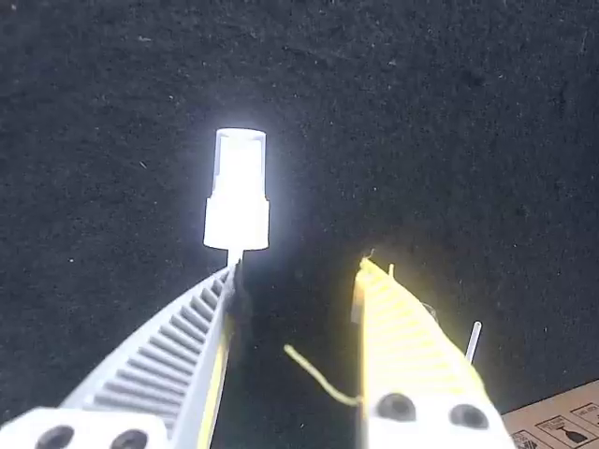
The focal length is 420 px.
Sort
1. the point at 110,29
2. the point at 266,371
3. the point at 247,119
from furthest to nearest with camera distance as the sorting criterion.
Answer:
the point at 266,371
the point at 247,119
the point at 110,29

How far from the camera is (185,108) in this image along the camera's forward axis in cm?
15.4

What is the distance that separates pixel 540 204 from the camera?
229 millimetres

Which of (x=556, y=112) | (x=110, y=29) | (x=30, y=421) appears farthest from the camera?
(x=556, y=112)

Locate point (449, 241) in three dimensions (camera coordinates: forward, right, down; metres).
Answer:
(0.210, 0.078, 0.011)

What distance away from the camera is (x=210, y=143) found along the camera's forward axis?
0.522 ft

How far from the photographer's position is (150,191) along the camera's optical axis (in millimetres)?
154

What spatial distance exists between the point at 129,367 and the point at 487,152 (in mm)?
188

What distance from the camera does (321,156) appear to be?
0.177 m

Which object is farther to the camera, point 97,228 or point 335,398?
point 335,398

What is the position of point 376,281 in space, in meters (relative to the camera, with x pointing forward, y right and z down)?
(0.124, 0.025, 0.018)

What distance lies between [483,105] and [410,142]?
4.5 cm

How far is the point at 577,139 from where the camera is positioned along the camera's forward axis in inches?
9.13

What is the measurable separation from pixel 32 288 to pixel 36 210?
0.087ft

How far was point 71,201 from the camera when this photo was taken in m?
0.145

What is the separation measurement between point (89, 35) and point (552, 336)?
0.278m

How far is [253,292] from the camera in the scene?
0.576ft

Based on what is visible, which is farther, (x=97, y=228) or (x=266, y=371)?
(x=266, y=371)

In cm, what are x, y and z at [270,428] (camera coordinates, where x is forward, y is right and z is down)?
(18.9, -0.9, 9.3)

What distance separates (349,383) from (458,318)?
0.067 metres

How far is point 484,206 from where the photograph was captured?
215 mm

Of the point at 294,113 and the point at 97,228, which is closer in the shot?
the point at 97,228

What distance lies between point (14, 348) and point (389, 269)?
0.152m
